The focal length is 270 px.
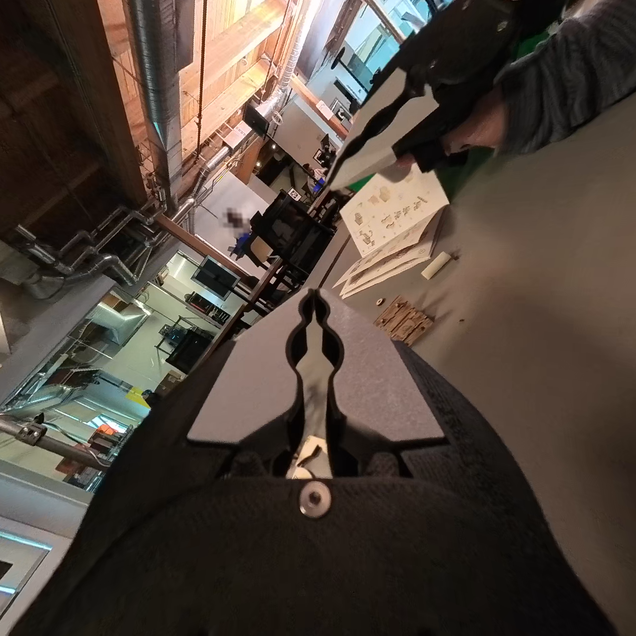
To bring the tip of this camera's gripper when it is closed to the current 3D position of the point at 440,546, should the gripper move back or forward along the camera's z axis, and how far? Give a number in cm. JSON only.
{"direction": "back", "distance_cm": 10.8}

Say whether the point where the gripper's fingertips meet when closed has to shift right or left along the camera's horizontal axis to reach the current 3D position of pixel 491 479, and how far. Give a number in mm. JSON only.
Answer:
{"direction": "right", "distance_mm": 37}

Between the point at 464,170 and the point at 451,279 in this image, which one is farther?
the point at 464,170

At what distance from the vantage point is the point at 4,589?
278.3 centimetres

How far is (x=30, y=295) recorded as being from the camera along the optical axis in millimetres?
3846

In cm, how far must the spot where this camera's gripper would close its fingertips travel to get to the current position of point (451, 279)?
13.5

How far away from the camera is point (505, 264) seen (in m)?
0.19

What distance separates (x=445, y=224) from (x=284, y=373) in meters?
0.28

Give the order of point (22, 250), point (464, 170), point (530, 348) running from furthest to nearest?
point (22, 250)
point (464, 170)
point (530, 348)

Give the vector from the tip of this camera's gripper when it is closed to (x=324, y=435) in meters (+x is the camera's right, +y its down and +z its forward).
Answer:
(0.006, 0.120, 0.087)

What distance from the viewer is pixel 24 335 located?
3.77 meters

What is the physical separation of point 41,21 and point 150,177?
2006 millimetres

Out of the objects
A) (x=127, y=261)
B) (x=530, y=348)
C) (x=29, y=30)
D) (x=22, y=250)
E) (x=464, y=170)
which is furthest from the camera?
(x=127, y=261)

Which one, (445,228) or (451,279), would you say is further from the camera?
(445,228)

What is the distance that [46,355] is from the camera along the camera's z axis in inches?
151.77

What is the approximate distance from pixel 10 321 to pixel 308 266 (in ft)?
12.91

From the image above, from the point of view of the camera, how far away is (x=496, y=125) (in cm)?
22.4

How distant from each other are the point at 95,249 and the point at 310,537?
5.29m

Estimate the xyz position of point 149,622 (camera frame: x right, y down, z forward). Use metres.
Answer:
(-0.023, 0.043, 0.037)

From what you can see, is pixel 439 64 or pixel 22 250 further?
pixel 22 250

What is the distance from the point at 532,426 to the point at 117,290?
5.94 meters

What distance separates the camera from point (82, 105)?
112.30 inches

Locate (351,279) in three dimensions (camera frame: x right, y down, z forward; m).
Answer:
(0.052, -0.060, 0.414)

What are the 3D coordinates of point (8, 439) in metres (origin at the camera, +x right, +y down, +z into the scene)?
(-5.250, 2.062, 4.521)

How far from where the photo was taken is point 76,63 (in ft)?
7.81

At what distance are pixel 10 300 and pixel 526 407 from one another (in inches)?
216.56

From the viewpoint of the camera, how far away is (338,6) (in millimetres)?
4931
